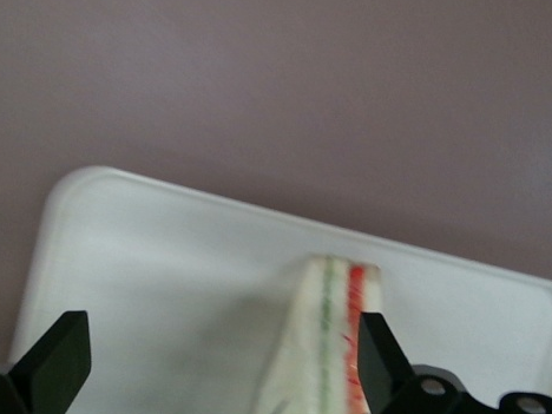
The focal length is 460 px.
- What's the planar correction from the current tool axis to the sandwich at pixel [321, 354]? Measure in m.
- Right 0.050 metres, down 0.079 metres.
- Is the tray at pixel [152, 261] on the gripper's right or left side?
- Left.
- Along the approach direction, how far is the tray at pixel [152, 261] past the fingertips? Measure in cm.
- Roughly 13.8 centimetres.
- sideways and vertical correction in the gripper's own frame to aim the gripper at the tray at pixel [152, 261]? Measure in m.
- Left 0.059 metres, down 0.030 metres.
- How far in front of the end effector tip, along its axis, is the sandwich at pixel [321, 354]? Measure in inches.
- Roughly 4.2 inches.
